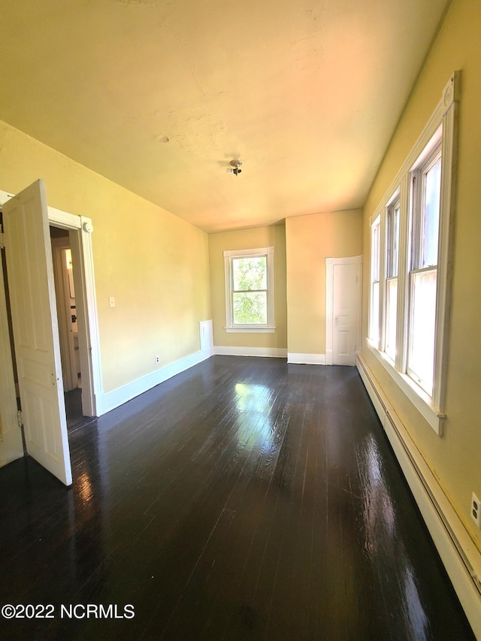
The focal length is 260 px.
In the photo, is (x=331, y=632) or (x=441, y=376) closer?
(x=331, y=632)

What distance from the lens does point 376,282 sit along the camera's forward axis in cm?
339

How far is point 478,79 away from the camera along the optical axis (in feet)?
3.56

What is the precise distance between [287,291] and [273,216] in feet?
4.53

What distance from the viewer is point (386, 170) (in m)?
2.68

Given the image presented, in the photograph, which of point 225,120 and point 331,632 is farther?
point 225,120

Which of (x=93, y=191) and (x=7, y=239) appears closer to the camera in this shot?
(x=7, y=239)

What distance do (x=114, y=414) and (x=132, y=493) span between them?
1.45 metres

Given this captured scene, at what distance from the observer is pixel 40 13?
128cm

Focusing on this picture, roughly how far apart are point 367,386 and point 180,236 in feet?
12.6

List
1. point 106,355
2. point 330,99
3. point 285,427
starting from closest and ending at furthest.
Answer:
point 330,99
point 285,427
point 106,355

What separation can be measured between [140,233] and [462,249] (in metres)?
3.57

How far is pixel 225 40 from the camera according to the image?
146 centimetres

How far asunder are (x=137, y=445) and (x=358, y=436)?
2.02 metres

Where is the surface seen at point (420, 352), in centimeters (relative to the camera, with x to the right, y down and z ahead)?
(132, 23, 191)

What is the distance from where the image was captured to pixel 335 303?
4.75 metres

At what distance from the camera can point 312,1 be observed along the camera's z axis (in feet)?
4.17

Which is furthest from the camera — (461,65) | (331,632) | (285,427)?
(285,427)

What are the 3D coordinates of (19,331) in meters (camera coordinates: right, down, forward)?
(-1.76, 0.09, 2.08)

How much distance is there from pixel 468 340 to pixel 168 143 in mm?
2655

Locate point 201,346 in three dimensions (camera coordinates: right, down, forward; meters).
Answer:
(-0.82, 0.55, 5.43)

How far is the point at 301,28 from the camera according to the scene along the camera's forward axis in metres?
1.40

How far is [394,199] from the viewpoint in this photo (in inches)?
97.6
